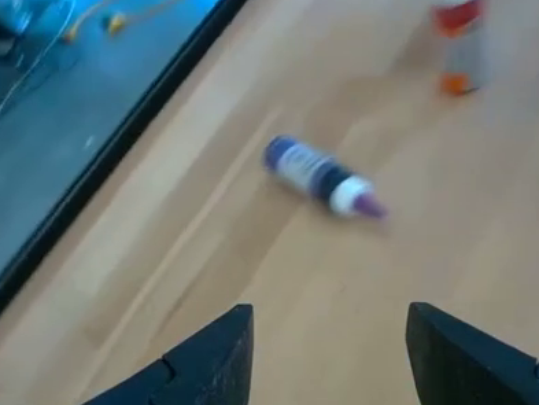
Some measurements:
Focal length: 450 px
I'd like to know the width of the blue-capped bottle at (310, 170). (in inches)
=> Roughly 1.2 inches
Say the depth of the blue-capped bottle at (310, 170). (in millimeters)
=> Roughly 347 millimeters
